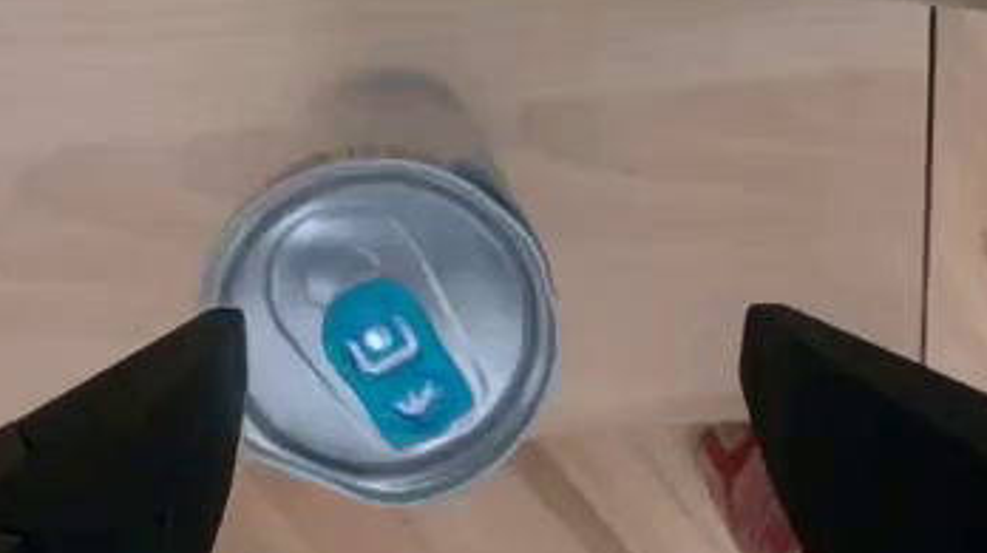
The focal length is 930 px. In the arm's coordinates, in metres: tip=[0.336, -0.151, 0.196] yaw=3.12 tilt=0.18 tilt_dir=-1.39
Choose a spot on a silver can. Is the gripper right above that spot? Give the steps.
Silver can: pixel (378, 265)
Spot straight below the gripper: (497, 280)
Gap right in the image ≈ -0.017 m
Gap up in the image ≈ 0.002 m
Image right, in the arm's axes = (cos(yaw), sin(yaw)) = (cos(3.12), sin(3.12)) = (-1.000, 0.022)
Image up, in the arm's axes = (-sin(yaw), cos(yaw)) = (-0.022, -1.000)
Move = gap right * image right + gap up * image up = -0.017 * (-1.000, 0.022) + 0.002 * (-0.022, -1.000) = (0.017, -0.002) m
Target = tip + move = (0.336, -0.151) + (0.017, -0.002) = (0.353, -0.153) m
Distance to move = sqrt(0.017^2 + (-0.002)^2) = 0.017 m
Lined up (within 0.02 m)? 0.017 < 0.02, so yes
